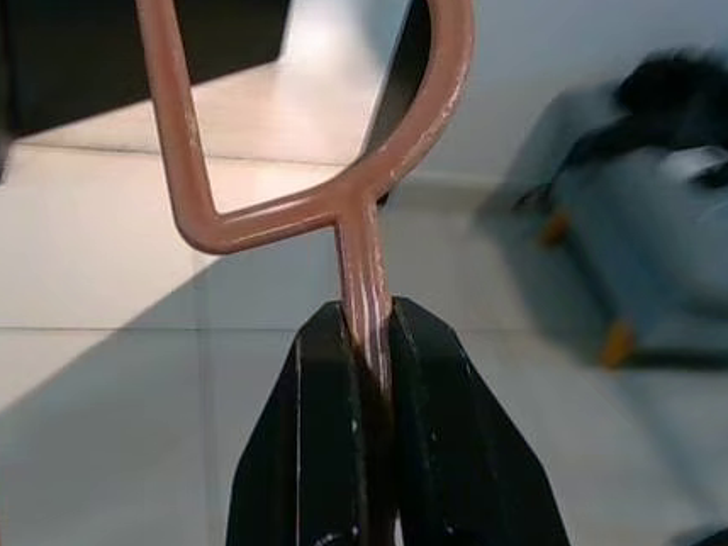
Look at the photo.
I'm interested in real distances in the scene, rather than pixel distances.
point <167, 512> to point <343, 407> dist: 878 millimetres
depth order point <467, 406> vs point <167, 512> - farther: point <167, 512>
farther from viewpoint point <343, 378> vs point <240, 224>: point <240, 224>
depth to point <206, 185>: 109 millimetres
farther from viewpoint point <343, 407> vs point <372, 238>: point <372, 238>
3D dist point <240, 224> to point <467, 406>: 47 millimetres
